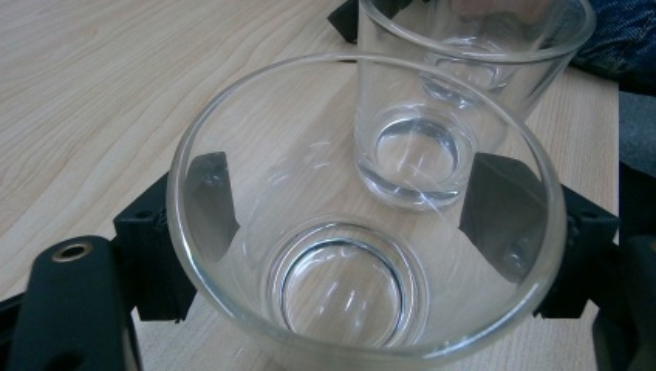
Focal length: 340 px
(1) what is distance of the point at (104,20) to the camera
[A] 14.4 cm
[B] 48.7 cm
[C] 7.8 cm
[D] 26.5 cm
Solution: D
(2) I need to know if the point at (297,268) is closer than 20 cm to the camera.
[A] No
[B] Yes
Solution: B
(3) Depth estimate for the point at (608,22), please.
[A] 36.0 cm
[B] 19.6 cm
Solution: B
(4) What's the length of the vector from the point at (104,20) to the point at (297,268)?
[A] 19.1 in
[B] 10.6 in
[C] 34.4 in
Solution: B
